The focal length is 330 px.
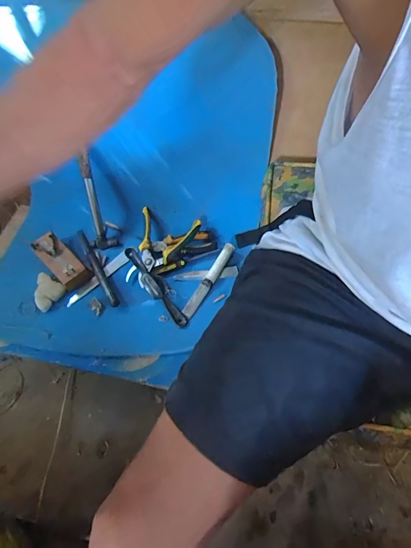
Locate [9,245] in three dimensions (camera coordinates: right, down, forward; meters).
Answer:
(-0.425, -0.062, 0.715)

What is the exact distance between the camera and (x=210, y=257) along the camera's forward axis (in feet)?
2.376

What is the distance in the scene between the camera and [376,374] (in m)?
0.338

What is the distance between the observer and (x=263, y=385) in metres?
0.328

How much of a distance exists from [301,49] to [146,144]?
305 mm

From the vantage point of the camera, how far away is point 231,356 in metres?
0.352

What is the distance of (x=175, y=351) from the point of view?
0.620 meters

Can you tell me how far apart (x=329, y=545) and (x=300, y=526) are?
5.3cm

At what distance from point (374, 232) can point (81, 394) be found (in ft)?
2.401

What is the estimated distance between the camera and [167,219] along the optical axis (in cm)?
76.6

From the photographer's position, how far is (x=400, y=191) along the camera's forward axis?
191mm

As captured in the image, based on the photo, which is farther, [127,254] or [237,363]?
[127,254]

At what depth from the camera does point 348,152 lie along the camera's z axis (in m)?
0.212

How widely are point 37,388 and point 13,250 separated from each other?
320mm

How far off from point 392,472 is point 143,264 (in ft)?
2.143

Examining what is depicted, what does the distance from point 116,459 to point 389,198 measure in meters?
0.725

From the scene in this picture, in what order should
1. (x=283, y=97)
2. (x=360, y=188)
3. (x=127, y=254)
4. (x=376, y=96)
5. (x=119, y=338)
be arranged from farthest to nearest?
(x=127, y=254), (x=119, y=338), (x=283, y=97), (x=360, y=188), (x=376, y=96)

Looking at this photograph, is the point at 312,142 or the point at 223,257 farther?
the point at 223,257

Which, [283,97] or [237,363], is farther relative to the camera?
[283,97]

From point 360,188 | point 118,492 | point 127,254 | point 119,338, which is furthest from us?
point 127,254

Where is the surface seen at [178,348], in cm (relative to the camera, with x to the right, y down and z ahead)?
(-5.1, 14.1, 62.3)

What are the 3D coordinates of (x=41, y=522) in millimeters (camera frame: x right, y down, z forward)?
(-309, 468, 621)

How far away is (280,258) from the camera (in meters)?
0.394
